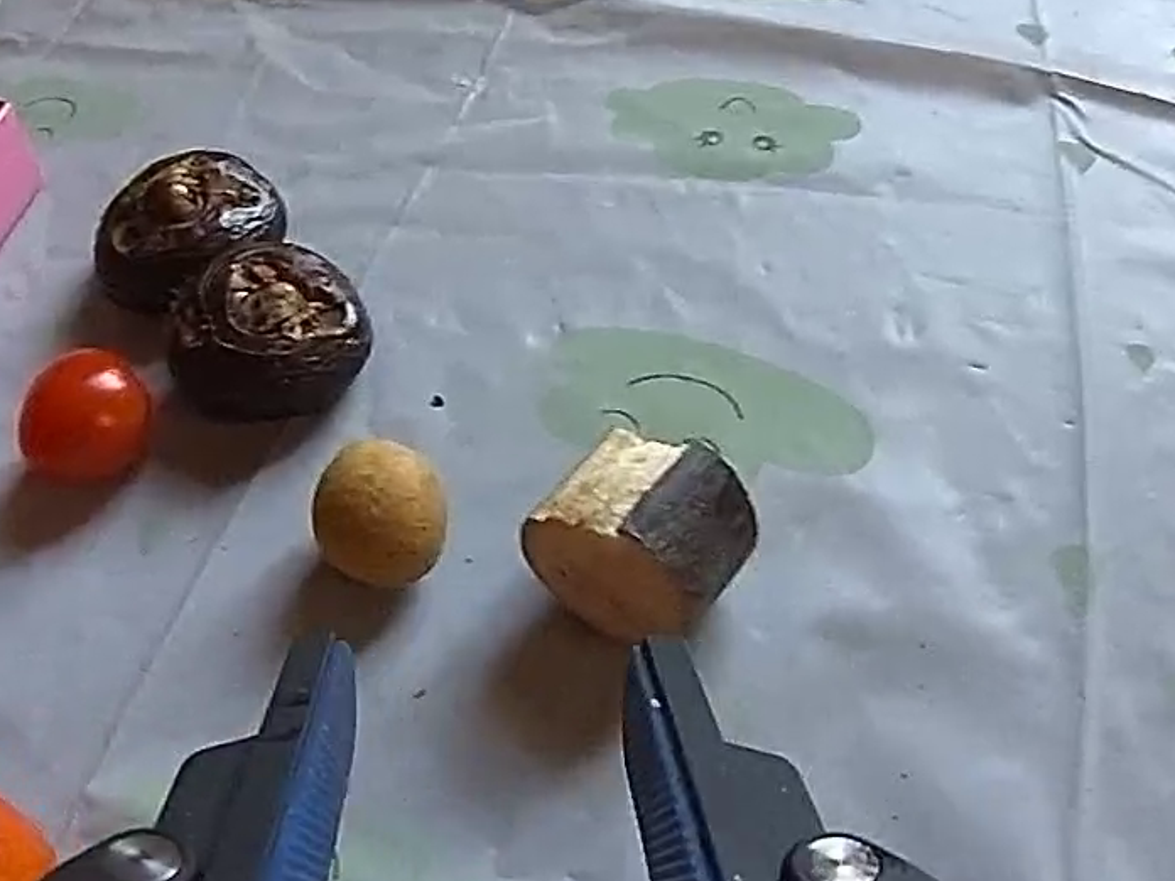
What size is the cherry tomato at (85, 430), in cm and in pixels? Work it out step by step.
Physical size ≈ 3.0 cm
Edges: (78, 488), (96, 347)
Apparent size = √((96 − 78)² + (488 − 347)²) = 142 px
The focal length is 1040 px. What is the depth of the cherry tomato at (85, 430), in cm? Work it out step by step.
Distance = focal length × physical size ÷ apparent size = 1040 × 3.0 ÷ 142 = 22.0 cm
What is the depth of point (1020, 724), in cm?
15.6
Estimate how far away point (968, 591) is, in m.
0.175
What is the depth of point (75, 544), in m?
0.206
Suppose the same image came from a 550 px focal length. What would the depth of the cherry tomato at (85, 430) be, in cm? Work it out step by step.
Distance = focal length × physical size ÷ apparent size = 550 × 3.0 ÷ 142 = 11.6 cm
